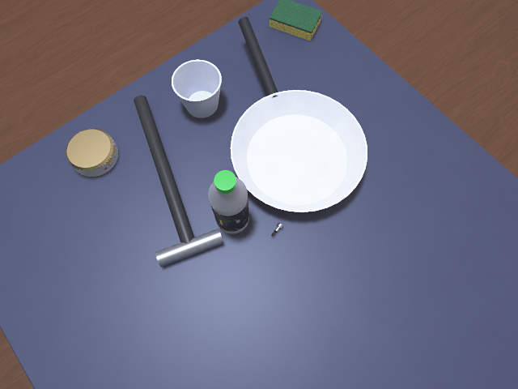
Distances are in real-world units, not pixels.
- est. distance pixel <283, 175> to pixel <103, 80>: 1.114 meters
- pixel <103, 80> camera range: 1.539 meters
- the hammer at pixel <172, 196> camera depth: 0.688 meters
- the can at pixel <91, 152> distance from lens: 0.708 meters
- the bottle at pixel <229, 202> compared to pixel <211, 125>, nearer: the bottle at pixel <229, 202>
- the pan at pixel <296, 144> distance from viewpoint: 0.748 meters
